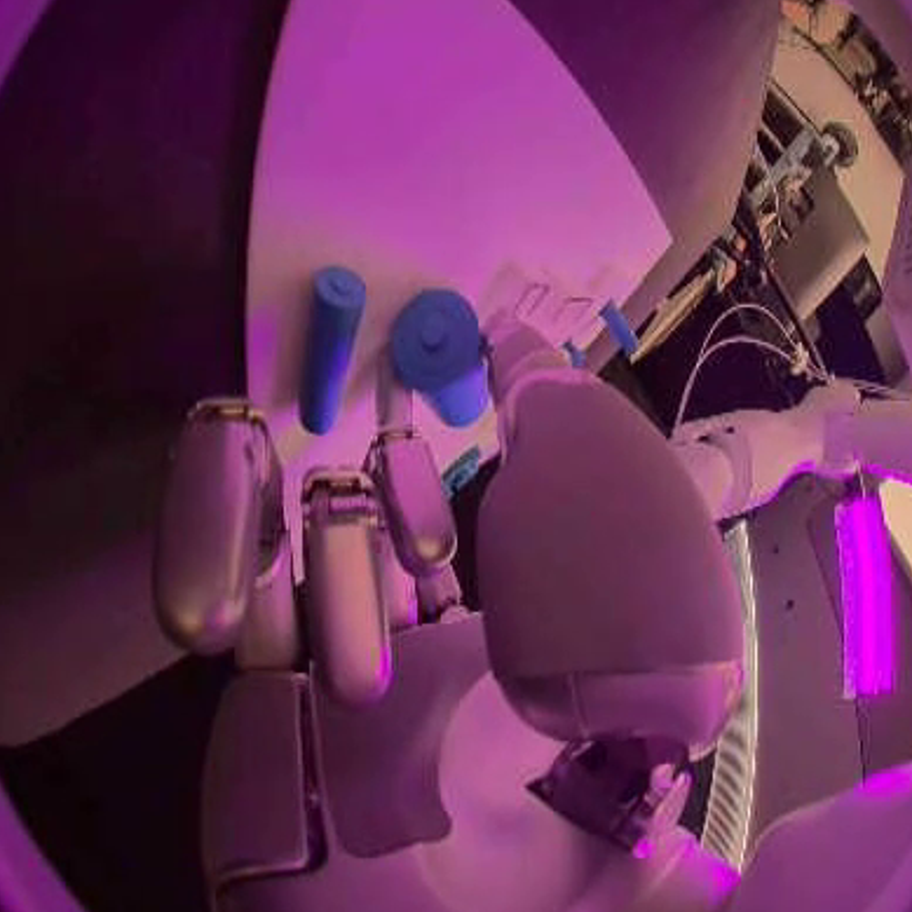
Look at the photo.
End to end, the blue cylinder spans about two inches.
